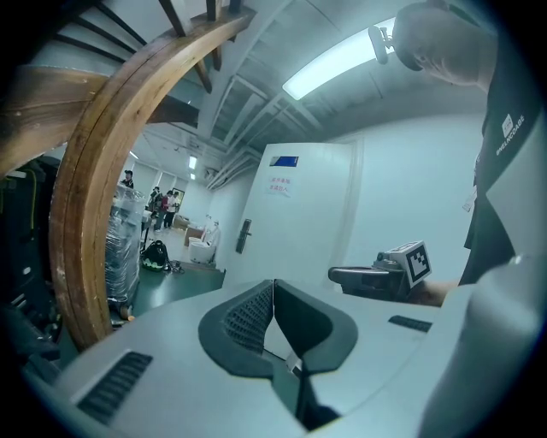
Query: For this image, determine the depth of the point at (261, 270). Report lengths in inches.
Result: The point at (261, 270) sits about 42.9 in away.
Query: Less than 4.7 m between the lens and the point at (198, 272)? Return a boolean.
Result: true
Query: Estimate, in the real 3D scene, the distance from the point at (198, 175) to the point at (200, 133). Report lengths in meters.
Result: Close to 2.571 m.
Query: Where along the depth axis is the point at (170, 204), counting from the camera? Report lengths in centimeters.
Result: About 404.2 cm from the camera.
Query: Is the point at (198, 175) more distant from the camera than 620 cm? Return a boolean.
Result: false
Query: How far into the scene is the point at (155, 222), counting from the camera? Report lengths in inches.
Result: The depth is 145.1 in.
